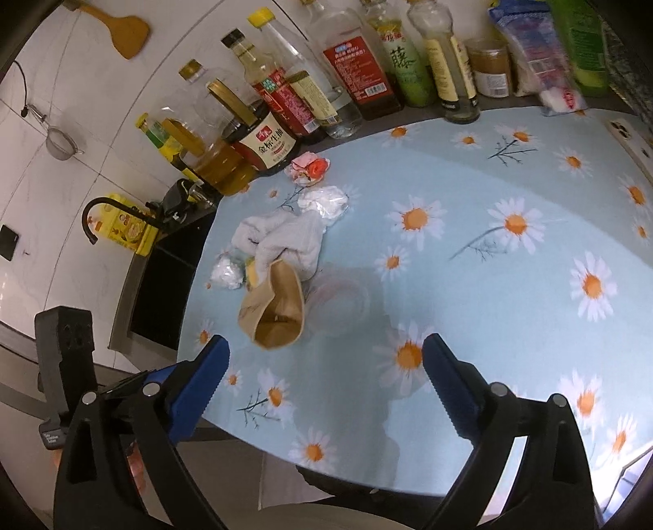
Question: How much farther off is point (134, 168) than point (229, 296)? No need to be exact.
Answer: about 202 mm

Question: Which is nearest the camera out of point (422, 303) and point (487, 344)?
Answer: point (487, 344)

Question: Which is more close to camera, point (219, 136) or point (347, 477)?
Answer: point (347, 477)

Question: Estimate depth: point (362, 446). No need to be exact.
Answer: about 179 mm

